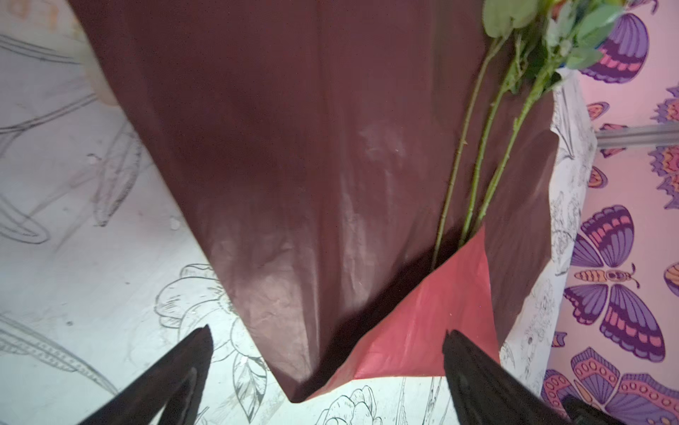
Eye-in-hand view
- If the end effector should aim straight at the dark red wrapping paper at [293, 107], what in-plane move is needed? In centimetres, please. Roughly is fine. Answer in a sentence.
- Lining up the fingers on the dark red wrapping paper at [293, 107] means moving them 2 cm to the left and 7 cm up.
- How much further along its pointing direction must the tool tip go to reach the level of the thin green leaf stalk at [498, 41]? In centimetres, please. Roughly is fine. Answer in a sentence.
- Counting only the direction the gripper points, the thin green leaf stalk at [498, 41] is ahead of the jaw tips by 28 cm.
- Does reaching the thin green leaf stalk at [498, 41] mean moving the hand left or right? Answer in a sentence.
- The lateral correction needed for the thin green leaf stalk at [498, 41] is to the right.
- How far forward along the approach axis does the dark red wrapping paper at [293, 107] sit relative to the gripper's fingertips? In centimetres, please. Roughly is fine. Answer in a sentence.
- In the pointing direction, the distance still to close between the jaws and the dark red wrapping paper at [293, 107] is 11 cm.
- I'm the arm. In my wrist camera, how far is the thin green leaf stalk at [498, 41] above or below where I'm pointing? In centimetres, please. Roughly is fine. Answer in a sentence.
- Seen from the wrist camera, the thin green leaf stalk at [498, 41] sits off the gripper axis vertically, at 13 cm up.
